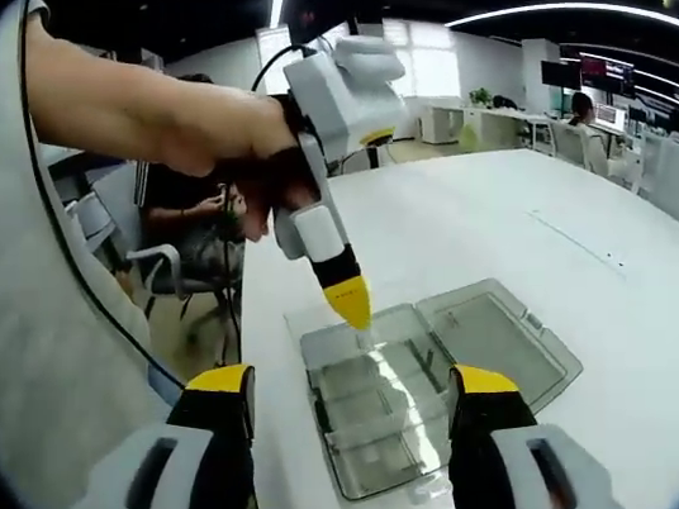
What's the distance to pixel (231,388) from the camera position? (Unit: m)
Its depth is about 0.083 meters.

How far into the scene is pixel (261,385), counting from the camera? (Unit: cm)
Its depth is about 25.1 centimeters.

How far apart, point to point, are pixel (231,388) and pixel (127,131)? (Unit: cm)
My estimate is 16.8 centimeters.

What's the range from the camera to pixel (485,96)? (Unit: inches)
It's about 133.4 inches away.

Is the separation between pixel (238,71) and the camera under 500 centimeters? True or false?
true

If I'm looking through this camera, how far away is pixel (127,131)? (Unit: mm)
119 millimeters, roughly.

